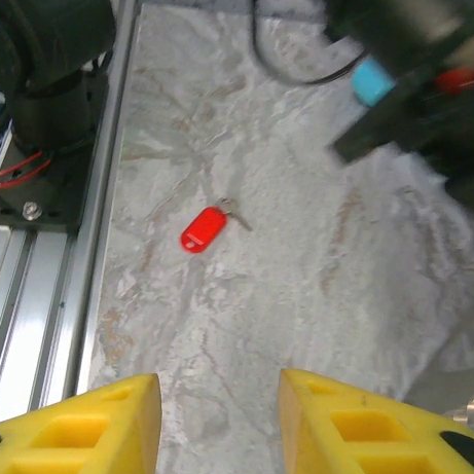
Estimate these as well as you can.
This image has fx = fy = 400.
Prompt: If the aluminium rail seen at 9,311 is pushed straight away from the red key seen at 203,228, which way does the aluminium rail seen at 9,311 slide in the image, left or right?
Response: left

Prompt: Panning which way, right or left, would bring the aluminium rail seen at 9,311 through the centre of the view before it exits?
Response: left

